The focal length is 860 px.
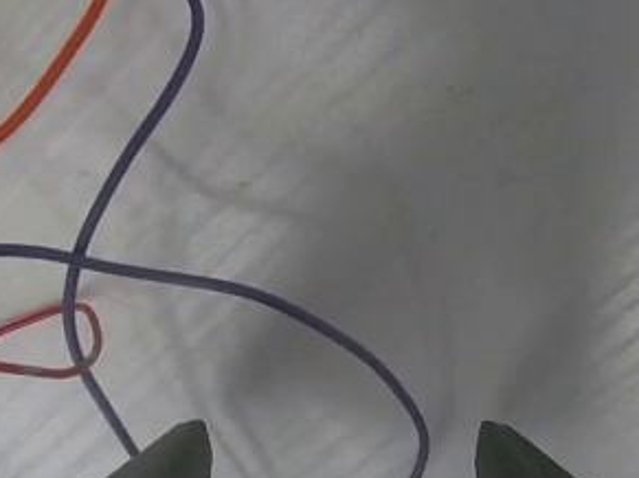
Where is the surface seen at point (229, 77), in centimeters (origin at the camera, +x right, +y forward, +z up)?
(-1.5, 14.5, 2.6)

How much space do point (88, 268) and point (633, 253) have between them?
3.73 inches

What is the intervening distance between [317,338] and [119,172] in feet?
0.15

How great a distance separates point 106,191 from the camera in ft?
0.48

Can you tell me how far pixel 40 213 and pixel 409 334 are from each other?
0.228 feet

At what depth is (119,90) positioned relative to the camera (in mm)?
149

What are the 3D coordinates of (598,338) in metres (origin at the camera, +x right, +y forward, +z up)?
(0.048, 0.145, -0.017)

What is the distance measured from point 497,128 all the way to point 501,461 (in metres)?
0.05

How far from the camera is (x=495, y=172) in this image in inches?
5.56

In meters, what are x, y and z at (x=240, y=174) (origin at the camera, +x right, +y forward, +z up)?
(-0.013, 0.149, 0.011)

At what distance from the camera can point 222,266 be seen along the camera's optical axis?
0.15 meters

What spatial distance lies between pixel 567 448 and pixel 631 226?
0.136 ft

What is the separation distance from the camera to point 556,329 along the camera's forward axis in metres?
0.15

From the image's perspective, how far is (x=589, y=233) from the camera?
14.1 centimetres

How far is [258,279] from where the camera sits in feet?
0.50

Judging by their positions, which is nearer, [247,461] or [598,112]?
[598,112]

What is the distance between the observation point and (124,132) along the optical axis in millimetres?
150

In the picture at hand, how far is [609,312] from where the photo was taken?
0.14 m

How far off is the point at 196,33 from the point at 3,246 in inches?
2.10
